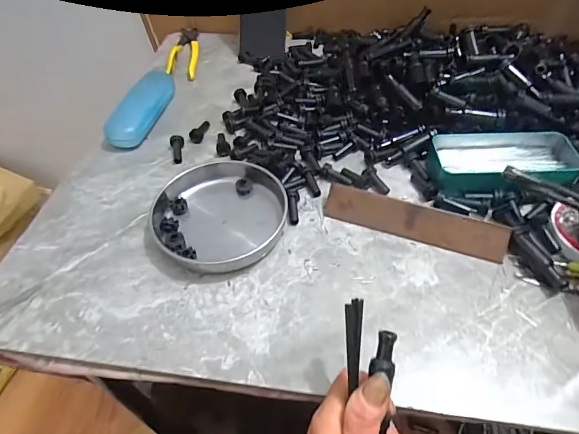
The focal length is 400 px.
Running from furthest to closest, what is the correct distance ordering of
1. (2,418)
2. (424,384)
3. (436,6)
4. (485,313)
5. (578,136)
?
1. (2,418)
2. (436,6)
3. (578,136)
4. (485,313)
5. (424,384)

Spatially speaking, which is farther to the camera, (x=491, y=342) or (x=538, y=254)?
(x=538, y=254)

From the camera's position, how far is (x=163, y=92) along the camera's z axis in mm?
578

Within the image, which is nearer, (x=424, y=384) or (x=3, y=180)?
(x=424, y=384)

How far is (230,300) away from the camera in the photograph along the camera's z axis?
376 millimetres

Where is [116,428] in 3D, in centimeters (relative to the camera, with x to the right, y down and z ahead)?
(-43.1, 52.7, 100.3)

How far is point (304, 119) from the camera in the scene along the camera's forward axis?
1.785 ft

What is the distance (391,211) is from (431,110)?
0.509ft

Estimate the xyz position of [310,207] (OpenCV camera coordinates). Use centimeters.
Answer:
(2.3, -1.1, 45.2)

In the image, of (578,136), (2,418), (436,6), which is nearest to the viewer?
(578,136)

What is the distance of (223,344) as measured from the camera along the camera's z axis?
0.348 m

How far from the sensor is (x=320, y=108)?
1.837 feet

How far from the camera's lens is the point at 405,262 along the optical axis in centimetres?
39.8

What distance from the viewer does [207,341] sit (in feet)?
1.149

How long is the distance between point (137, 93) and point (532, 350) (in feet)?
1.744

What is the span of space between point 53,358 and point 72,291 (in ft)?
0.211

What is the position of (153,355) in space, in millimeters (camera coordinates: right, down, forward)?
(-116, 119, 344)

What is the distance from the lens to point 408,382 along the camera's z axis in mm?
320

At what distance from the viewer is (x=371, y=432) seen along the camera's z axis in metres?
0.267

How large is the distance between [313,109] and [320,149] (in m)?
0.096

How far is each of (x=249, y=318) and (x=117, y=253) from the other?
0.163 m

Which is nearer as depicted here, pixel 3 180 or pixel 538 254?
pixel 538 254

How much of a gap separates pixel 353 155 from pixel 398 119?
0.259 ft
